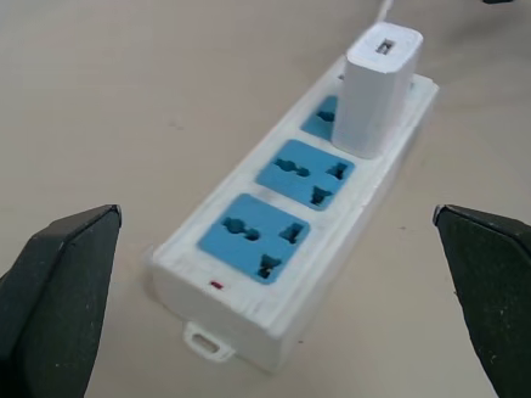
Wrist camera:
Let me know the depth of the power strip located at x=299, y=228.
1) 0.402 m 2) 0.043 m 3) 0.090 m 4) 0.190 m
4
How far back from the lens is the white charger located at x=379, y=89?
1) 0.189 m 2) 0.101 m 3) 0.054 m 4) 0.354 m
1
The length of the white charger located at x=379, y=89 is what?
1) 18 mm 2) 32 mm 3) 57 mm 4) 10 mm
3
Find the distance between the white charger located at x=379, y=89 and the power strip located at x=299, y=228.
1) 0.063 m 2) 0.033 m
1
